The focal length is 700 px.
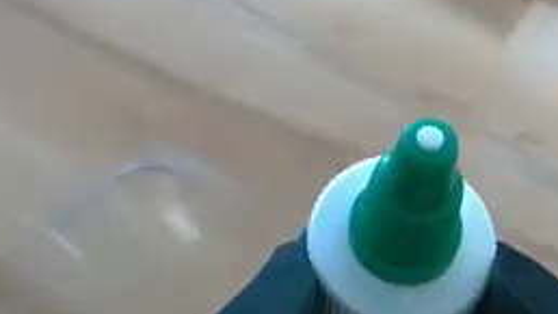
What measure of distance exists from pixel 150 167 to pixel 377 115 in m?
0.087

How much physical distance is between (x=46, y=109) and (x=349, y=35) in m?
0.122

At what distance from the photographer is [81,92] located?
28.1 cm

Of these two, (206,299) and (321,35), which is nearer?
(206,299)

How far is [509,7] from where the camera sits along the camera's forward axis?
0.960ft

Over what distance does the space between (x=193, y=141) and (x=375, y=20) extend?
92mm

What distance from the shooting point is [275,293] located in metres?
0.087

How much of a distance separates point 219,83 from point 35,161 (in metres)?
0.074

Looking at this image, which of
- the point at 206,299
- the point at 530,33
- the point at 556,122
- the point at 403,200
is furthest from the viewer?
the point at 530,33

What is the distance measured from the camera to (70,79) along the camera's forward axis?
28.5 centimetres

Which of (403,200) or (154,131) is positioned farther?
(154,131)

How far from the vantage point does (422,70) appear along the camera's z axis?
0.278m

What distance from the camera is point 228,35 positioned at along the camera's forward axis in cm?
29.3

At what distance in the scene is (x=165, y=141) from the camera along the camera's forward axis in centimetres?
26.6

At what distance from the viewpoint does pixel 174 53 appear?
0.290 meters

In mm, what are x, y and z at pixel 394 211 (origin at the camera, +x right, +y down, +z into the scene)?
(15, 7, 90)

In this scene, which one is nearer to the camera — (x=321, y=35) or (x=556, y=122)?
(x=556, y=122)

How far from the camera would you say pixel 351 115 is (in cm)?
26.8

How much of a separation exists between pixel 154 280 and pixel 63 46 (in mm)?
112

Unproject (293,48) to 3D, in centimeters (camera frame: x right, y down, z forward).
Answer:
(0.6, -4.4, 28.7)

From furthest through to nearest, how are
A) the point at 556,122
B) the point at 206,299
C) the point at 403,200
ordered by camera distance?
1. the point at 556,122
2. the point at 206,299
3. the point at 403,200

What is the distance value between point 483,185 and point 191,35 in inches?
5.22

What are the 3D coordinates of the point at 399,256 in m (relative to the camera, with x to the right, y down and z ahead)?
(0.016, 0.013, 0.093)
